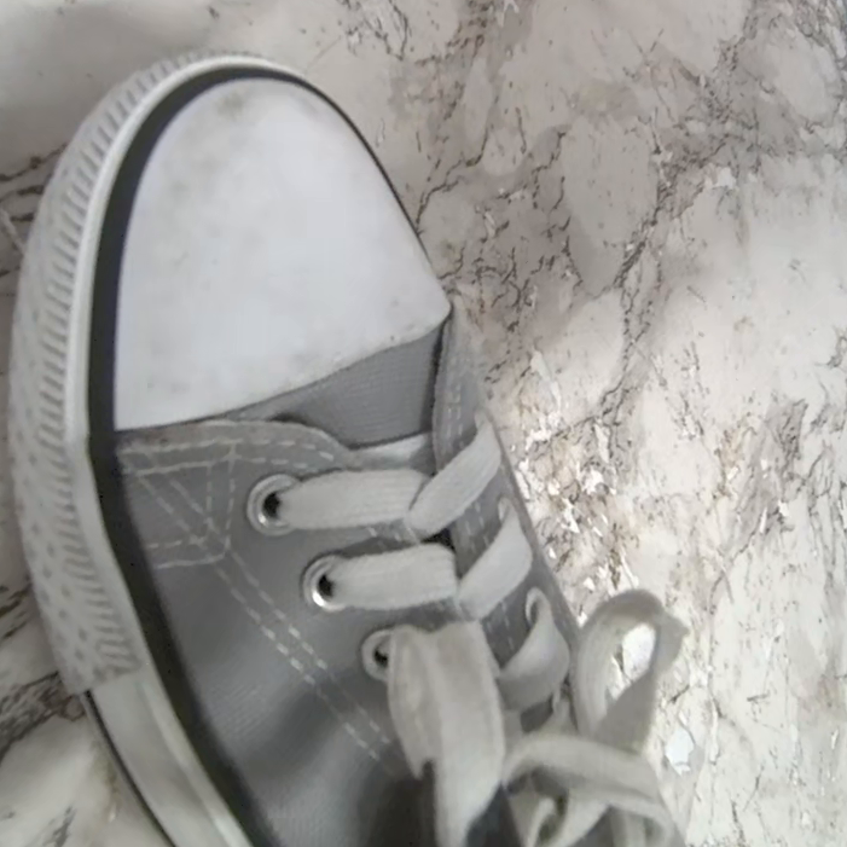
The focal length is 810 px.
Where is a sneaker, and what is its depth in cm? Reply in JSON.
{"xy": [314, 628], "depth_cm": 13.4}
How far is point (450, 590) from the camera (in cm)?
13.6
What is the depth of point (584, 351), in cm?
25.8
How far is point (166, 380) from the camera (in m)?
0.120
